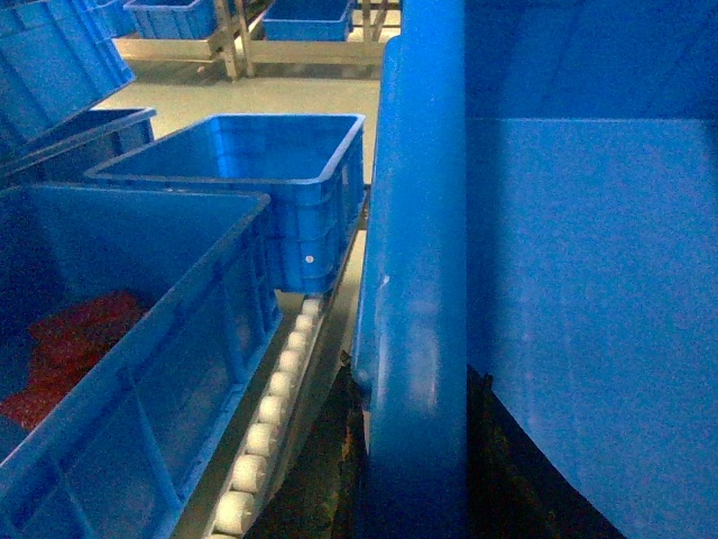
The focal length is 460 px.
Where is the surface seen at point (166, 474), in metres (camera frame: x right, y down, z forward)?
(-0.149, 0.144, 0.330)

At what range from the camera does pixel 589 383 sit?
22.7 cm

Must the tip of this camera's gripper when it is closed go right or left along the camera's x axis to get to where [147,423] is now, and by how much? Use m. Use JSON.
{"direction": "left", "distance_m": 0.159}

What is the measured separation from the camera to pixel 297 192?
53.6 cm

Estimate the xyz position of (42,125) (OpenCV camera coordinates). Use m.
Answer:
(-0.512, -0.242, 0.704)

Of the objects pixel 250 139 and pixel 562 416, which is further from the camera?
pixel 250 139

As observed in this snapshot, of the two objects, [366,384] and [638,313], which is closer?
[366,384]

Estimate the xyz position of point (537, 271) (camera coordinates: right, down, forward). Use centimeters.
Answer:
(9.6, -0.4, 25.5)

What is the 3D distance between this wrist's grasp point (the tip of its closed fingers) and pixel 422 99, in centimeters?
6.3

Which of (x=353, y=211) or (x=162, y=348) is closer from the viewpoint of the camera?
(x=162, y=348)

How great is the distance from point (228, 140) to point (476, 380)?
945mm

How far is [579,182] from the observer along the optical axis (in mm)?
277

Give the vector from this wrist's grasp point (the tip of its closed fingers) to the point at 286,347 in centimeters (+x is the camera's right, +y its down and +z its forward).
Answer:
(-10.8, 6.1, 44.9)

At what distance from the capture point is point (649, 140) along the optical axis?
287 mm

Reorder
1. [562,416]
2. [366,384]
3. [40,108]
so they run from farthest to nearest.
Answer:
[40,108]
[562,416]
[366,384]

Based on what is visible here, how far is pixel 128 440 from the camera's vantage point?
0.287m

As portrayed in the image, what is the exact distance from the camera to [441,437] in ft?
0.242

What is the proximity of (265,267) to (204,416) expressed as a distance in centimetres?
17.7

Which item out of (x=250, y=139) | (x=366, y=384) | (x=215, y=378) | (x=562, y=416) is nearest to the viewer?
(x=366, y=384)

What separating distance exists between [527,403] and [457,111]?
6.62 inches

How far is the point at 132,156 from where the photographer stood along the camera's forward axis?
0.670 m

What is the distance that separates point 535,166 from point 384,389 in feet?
0.805

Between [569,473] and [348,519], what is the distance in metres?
0.181

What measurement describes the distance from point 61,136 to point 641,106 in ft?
2.964

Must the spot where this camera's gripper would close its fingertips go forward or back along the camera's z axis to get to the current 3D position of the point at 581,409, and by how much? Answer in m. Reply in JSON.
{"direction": "forward", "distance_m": 0.121}

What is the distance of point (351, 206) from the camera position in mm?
775

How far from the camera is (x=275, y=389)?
1.586 feet
